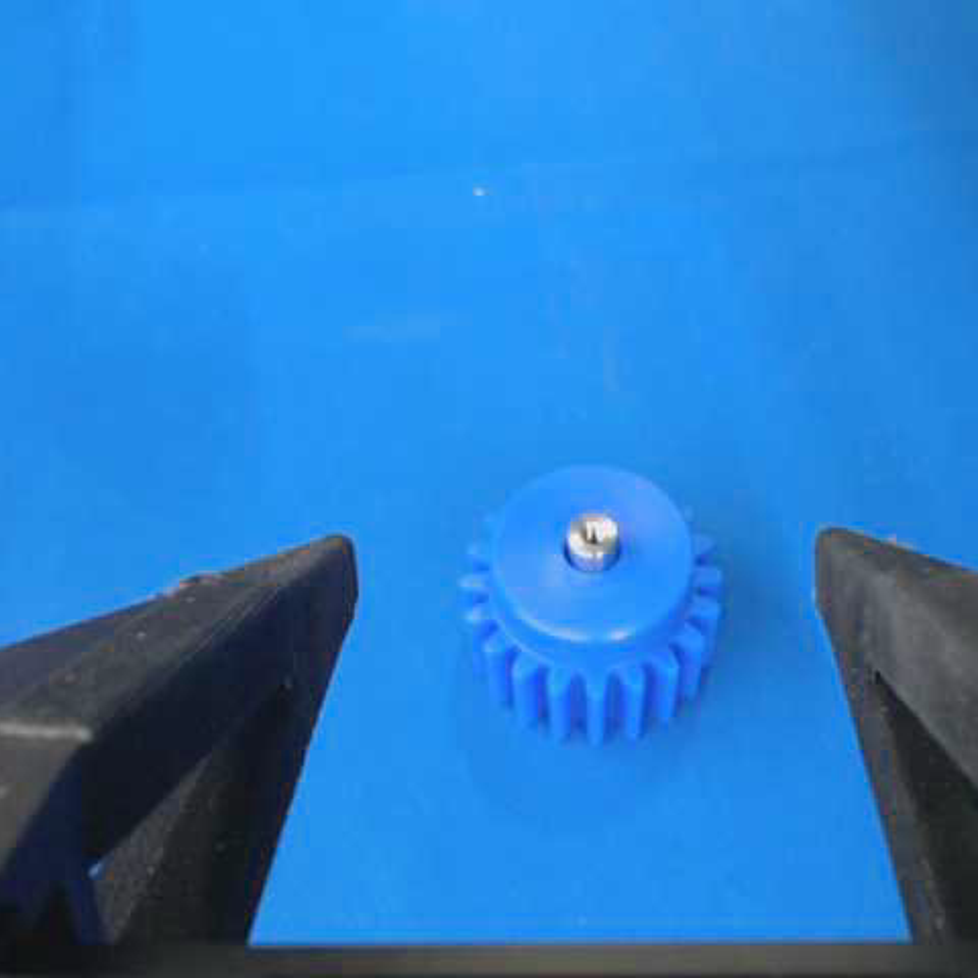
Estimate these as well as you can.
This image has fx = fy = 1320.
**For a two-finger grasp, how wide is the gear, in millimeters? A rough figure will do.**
65

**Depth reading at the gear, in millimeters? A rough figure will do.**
306

